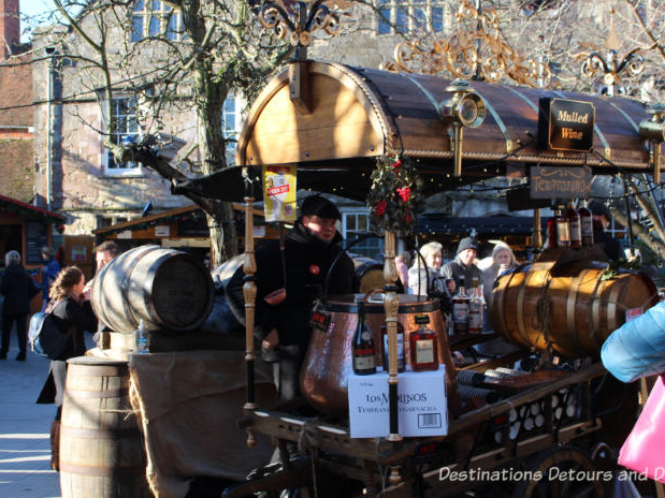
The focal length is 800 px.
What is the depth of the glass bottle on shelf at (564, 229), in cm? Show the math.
Endpoints: (563, 208), (564, 246)
Physical span ~ 26.3 cm
Span in pixels = sqrt((564 - 563)**2 + (246 - 208)**2) = 38 px
Distance from the camera = focal length * physical span / span in pixels = 800 * 26.3 / 38 = 553.7 cm
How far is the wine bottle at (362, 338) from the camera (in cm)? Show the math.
Endpoints: (361, 300), (365, 375)
Physical span ~ 37.1 cm
Span in pixels = sqrt((365 - 361)**2 + (375 - 300)**2) = 75 px
Distance from the camera = focal length * physical span / span in pixels = 800 * 37.1 / 75 = 395.7 cm
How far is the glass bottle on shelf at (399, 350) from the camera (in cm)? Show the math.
Endpoints: (398, 322), (398, 372)
Physical span ~ 25.2 cm
Span in pixels = 372 - 322 = 50 px
Distance from the camera = focal length * physical span / span in pixels = 800 * 25.2 / 50 = 403.2 cm
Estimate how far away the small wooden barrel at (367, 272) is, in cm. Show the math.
Endpoints: (365, 257), (365, 293)
Physical span ~ 30.8 cm
Span in pixels = 293 - 257 = 36 px
Distance from the camera = focal length * physical span / span in pixels = 800 * 30.8 / 36 = 684.4 cm
